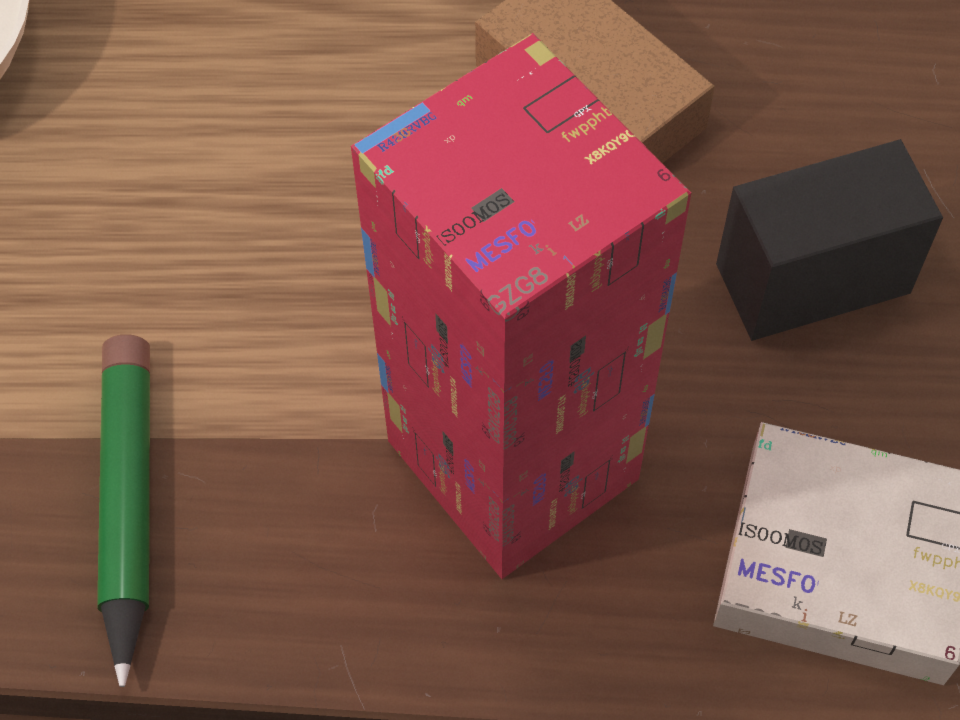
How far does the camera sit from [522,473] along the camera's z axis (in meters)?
0.564

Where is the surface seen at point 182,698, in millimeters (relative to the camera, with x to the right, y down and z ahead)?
(-107, 122, 618)

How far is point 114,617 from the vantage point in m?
0.616

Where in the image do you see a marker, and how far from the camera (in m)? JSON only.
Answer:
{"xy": [124, 495], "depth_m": 0.635}

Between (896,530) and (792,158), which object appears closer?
(896,530)

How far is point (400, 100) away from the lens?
0.741 metres

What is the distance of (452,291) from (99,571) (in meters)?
0.213

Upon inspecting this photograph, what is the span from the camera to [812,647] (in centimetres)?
62.0

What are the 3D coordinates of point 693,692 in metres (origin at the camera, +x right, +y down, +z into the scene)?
(0.077, 0.120, 0.618)

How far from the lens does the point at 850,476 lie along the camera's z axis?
629mm

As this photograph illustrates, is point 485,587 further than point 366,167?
Yes

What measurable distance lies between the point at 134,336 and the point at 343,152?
126 millimetres

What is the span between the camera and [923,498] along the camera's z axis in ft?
2.051

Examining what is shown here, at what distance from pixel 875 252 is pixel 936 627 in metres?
0.144

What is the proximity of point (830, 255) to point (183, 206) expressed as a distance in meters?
0.267

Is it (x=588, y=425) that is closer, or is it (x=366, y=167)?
(x=366, y=167)

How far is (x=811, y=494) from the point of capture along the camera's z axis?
0.626 metres

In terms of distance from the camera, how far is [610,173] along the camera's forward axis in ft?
1.587
